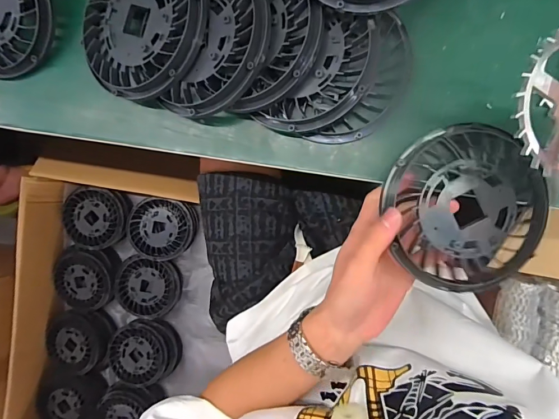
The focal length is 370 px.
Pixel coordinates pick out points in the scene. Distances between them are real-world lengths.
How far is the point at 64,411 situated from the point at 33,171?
0.551 meters

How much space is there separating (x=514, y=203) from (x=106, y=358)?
891 millimetres

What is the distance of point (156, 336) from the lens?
0.824 m

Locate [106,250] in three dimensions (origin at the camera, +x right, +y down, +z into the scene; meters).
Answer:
(-0.400, 0.094, 0.870)

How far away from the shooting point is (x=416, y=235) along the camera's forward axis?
0.294m

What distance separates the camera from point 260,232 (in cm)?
49.4

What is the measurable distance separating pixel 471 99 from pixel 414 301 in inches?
8.23

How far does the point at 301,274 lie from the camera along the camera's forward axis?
475 mm

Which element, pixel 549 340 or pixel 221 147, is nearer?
pixel 221 147

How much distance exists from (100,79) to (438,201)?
1.043 feet

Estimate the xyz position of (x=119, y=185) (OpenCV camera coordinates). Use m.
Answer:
(-0.404, -0.062, 0.950)

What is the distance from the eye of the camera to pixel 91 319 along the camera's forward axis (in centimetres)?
85.8

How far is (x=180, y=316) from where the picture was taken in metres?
0.870

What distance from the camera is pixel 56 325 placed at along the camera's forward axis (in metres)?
0.858

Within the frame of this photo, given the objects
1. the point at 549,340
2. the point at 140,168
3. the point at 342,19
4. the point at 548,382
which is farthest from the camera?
the point at 140,168

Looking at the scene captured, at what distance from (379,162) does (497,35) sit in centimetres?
14.7

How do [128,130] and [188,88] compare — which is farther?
[128,130]

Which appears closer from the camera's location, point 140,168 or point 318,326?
point 318,326

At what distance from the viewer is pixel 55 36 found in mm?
372

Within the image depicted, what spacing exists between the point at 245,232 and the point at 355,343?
221mm

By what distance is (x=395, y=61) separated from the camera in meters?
0.328

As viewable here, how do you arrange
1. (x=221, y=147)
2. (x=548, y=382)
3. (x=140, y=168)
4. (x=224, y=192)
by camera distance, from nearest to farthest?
1. (x=548, y=382)
2. (x=221, y=147)
3. (x=224, y=192)
4. (x=140, y=168)

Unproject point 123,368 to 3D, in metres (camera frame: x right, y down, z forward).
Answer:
(-0.347, 0.354, 0.834)
